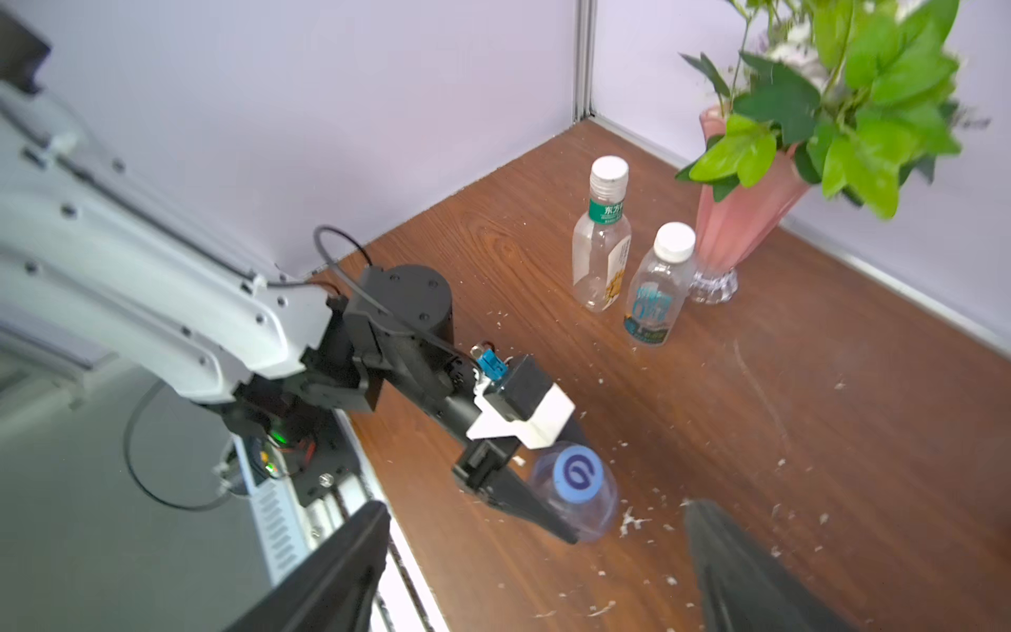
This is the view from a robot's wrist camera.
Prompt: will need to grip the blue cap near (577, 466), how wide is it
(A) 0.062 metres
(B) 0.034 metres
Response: B

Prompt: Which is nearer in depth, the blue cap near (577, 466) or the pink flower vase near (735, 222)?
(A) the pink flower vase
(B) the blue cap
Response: B

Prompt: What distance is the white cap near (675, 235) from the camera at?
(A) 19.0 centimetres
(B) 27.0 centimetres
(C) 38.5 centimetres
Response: C

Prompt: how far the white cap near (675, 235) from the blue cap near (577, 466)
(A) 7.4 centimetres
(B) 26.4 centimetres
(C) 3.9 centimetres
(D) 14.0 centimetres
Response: B

